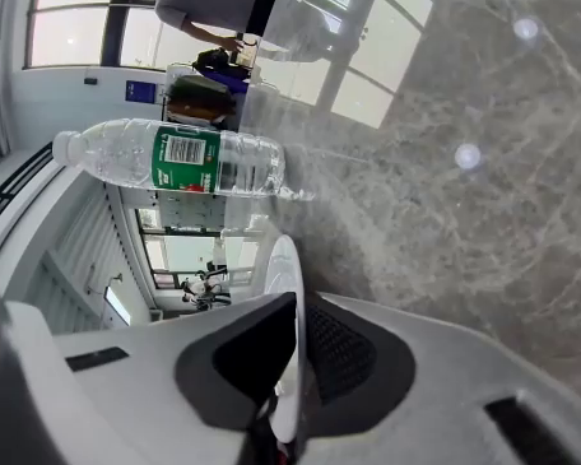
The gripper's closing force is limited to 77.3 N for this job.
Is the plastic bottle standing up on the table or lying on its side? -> Standing upright
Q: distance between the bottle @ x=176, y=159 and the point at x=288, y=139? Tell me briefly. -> 10.4 cm
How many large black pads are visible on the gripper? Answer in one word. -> Two
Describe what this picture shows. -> A sideways view from a gripper shows a clear plastic bottle with a green label and a thin white dish-like object at a shiny grey marbled table, with a bright room behind.
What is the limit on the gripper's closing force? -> 77.3 N
